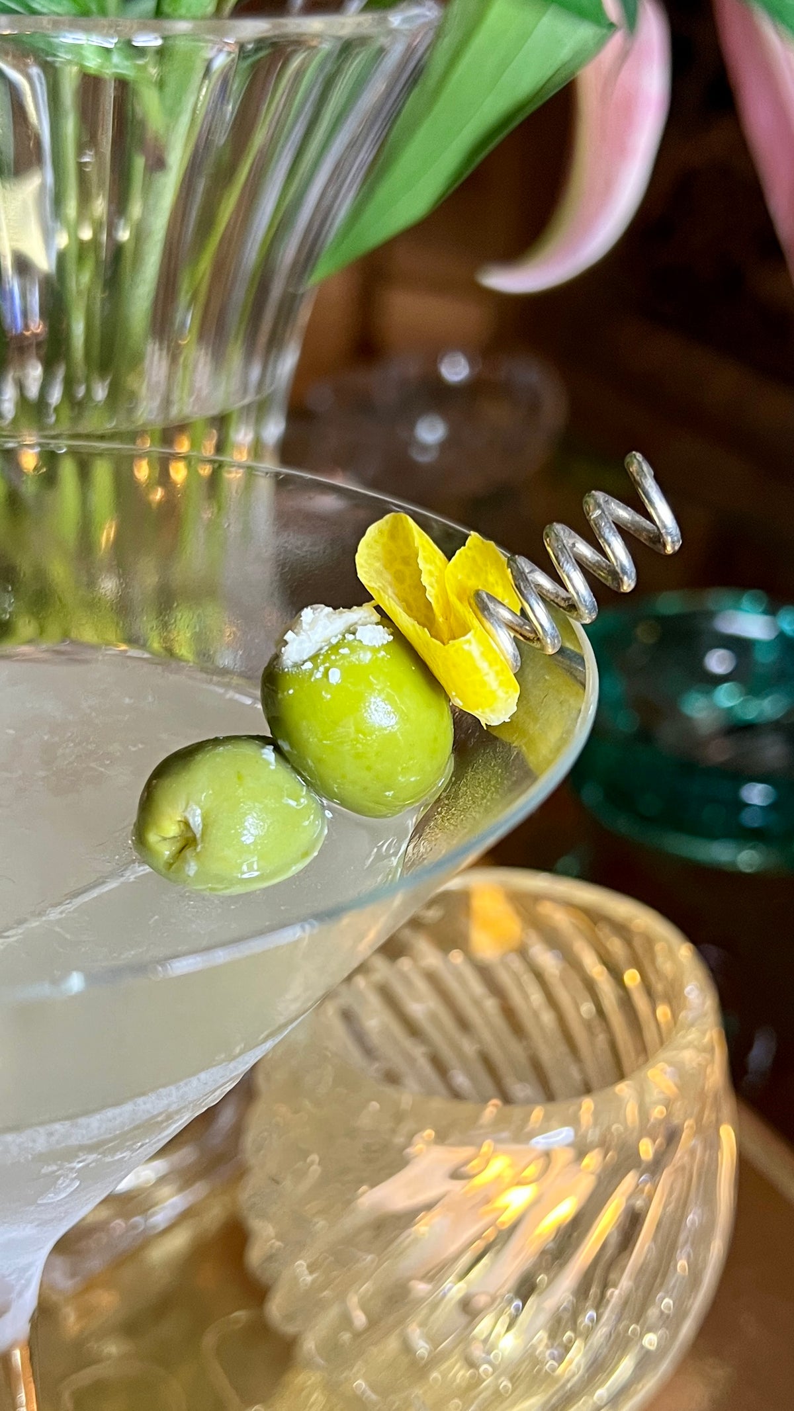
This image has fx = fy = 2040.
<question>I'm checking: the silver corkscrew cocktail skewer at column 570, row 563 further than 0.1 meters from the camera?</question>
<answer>yes</answer>
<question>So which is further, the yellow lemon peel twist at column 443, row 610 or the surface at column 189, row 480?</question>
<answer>the surface at column 189, row 480</answer>
